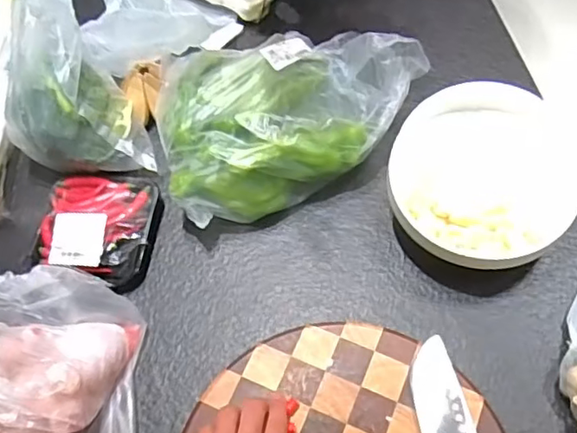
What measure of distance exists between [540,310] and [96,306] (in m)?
0.473

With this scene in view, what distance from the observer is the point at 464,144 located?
0.627 meters

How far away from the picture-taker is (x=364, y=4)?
84.2 cm

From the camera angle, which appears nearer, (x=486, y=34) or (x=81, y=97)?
(x=81, y=97)

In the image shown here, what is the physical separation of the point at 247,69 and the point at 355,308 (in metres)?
0.304

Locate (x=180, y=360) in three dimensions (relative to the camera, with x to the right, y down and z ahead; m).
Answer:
(-0.115, 0.154, 0.619)

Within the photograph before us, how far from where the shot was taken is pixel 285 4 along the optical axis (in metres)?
0.841

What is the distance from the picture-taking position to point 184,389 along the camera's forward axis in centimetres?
60.4

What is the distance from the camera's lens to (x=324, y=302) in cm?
63.3

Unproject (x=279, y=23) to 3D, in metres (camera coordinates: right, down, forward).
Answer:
(-0.013, -0.289, 0.865)

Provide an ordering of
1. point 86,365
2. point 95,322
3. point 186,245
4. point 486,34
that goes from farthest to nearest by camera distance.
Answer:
point 486,34
point 186,245
point 95,322
point 86,365

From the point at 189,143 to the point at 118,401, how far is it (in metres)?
0.285

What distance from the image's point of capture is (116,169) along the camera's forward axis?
69.8cm

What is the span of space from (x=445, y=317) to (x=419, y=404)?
104 millimetres

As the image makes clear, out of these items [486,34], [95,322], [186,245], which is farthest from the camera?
[486,34]

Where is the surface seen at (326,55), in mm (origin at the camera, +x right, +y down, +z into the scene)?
(46, -193, 690)

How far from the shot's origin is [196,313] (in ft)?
2.102

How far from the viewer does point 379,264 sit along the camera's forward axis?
2.120ft

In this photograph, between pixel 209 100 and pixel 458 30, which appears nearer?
pixel 209 100

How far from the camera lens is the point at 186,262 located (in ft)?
2.200

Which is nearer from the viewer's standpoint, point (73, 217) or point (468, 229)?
point (468, 229)

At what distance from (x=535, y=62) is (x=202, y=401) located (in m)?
1.682

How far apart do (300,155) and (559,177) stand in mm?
274
